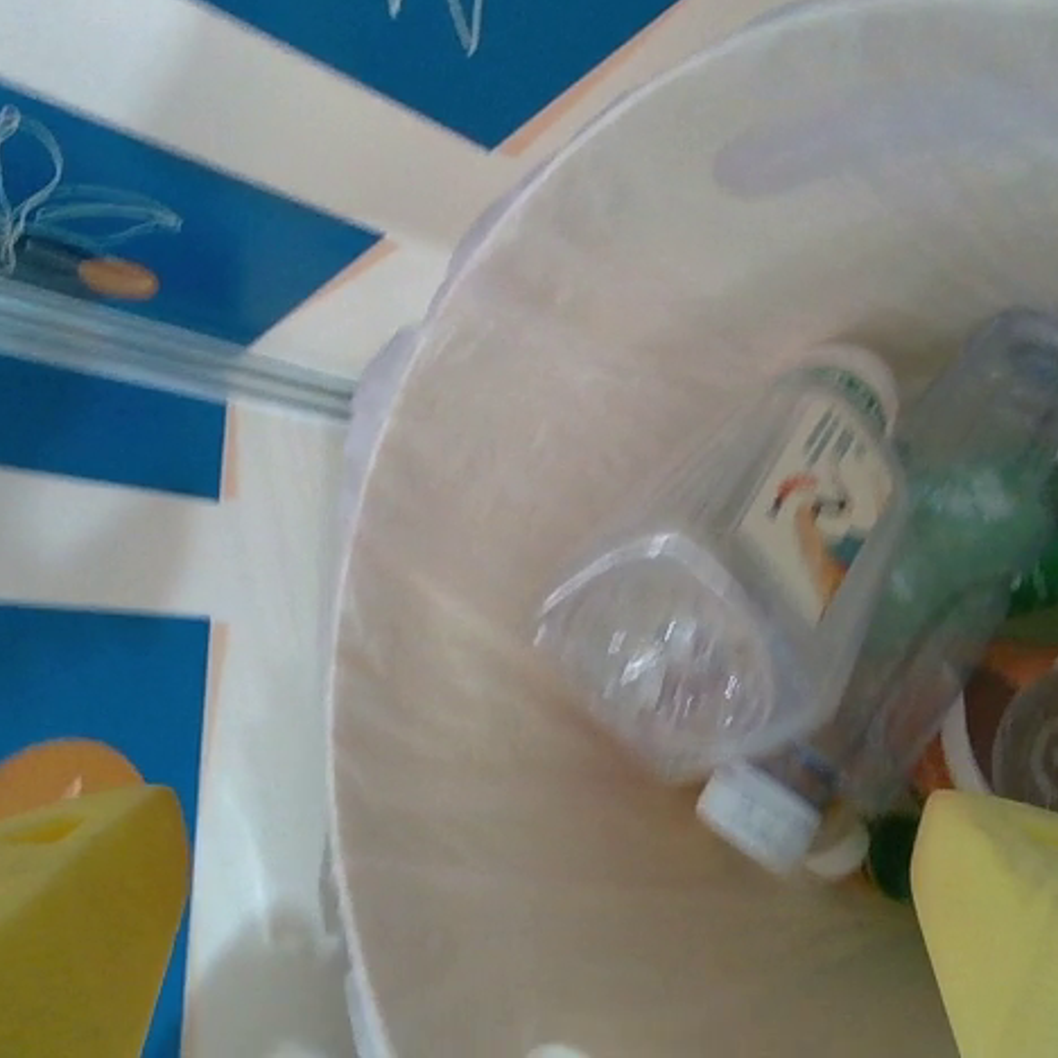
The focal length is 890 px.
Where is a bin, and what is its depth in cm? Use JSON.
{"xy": [891, 166], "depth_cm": 20.6}
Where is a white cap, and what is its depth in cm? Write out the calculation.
Position in the image: (747, 808)
Edges: (707, 782), (807, 848)
Size in the image = √((807 - 707)² + (848 - 782)²) = 120 px
Actual size ≈ 3.1 cm
Distance = focal length × actual size / size in the image = 890 × 3.1 / 120 = 23.0 cm
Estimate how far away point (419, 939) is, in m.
0.24
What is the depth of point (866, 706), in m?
0.24
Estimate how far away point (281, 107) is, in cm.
52.1
